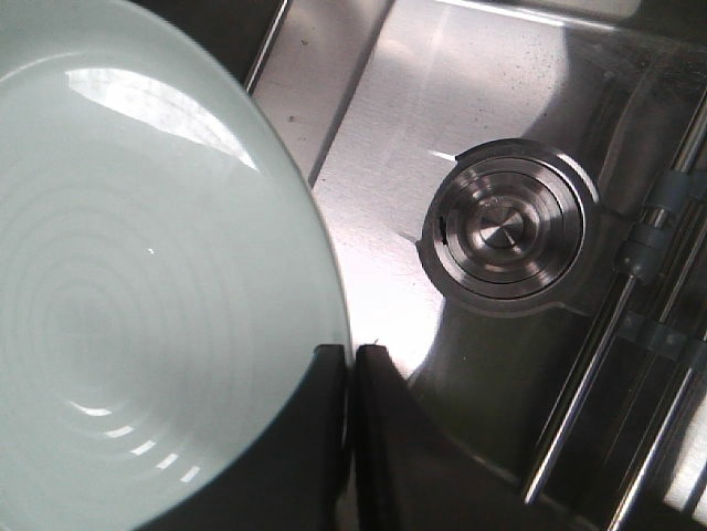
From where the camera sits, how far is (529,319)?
1.322ft

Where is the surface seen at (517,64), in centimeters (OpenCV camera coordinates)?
(13.0, -14.4, 43.4)

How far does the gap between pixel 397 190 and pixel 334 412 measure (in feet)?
1.246

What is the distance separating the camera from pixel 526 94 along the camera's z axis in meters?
0.427

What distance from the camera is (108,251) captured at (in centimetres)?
14.9

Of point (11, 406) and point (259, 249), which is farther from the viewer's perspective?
point (11, 406)

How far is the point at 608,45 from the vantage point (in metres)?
0.408

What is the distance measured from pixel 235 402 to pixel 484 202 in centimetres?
32.3

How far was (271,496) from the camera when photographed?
0.210 ft

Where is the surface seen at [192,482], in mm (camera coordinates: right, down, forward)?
(-42, 62, 145)

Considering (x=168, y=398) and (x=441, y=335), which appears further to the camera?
(x=441, y=335)

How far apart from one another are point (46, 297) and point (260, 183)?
2.88 inches

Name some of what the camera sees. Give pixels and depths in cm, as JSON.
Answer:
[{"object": "plate", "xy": [134, 288], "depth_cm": 14.7}, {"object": "round steel drain", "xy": [503, 227], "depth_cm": 42.1}]

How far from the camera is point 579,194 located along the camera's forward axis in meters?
0.400

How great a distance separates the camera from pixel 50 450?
0.518ft

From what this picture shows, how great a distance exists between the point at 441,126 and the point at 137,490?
36.7 cm

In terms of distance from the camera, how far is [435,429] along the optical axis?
0.273 ft

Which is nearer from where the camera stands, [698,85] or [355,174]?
[698,85]
